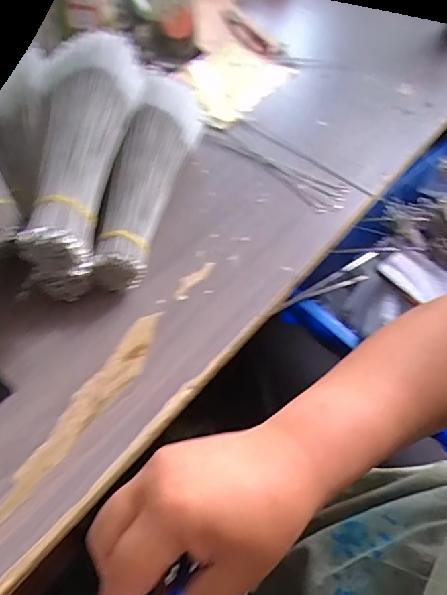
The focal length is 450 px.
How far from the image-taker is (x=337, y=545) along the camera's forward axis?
0.364 metres

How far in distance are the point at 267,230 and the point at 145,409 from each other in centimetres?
21.7

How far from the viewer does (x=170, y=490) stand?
205 mm

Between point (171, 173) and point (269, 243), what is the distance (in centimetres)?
12.8

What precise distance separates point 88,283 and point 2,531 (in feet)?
0.621

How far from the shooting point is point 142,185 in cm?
42.4

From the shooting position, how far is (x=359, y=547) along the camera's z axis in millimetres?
354

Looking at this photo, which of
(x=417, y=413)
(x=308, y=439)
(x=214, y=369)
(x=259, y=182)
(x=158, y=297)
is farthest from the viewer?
(x=259, y=182)

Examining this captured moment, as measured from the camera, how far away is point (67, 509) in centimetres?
29.4

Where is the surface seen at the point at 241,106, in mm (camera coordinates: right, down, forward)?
(24, -248, 578)

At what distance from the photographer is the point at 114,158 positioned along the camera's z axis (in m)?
0.411

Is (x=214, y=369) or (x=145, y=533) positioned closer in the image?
(x=145, y=533)

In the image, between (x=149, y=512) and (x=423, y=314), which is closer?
(x=149, y=512)

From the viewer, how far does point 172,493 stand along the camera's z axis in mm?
204

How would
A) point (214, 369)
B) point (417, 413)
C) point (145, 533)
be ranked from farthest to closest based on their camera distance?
point (214, 369), point (417, 413), point (145, 533)

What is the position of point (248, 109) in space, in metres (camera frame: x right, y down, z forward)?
(0.032, -0.239, 0.566)

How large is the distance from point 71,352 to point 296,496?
0.719ft

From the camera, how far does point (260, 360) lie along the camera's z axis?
1.652ft

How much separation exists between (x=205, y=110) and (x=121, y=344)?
35.8cm

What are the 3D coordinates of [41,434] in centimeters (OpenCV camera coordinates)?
(-13.1, 9.9, 32.2)

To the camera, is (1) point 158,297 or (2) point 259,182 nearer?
(1) point 158,297

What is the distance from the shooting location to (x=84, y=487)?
30.3 cm

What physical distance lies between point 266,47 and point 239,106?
14.7 cm
